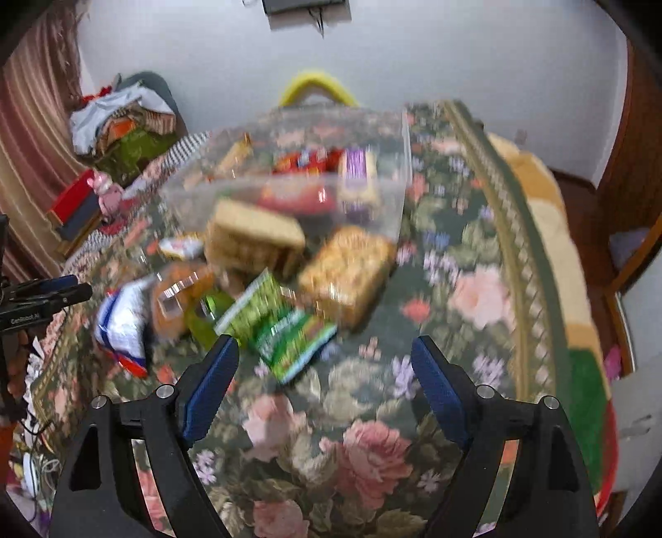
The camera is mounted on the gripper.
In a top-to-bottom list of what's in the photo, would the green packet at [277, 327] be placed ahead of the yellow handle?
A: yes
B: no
B
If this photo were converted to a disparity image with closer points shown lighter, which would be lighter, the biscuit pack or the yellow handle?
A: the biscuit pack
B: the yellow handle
A
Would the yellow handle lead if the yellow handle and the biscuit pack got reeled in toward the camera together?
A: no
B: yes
A
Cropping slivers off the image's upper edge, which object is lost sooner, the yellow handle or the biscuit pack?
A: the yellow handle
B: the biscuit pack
A
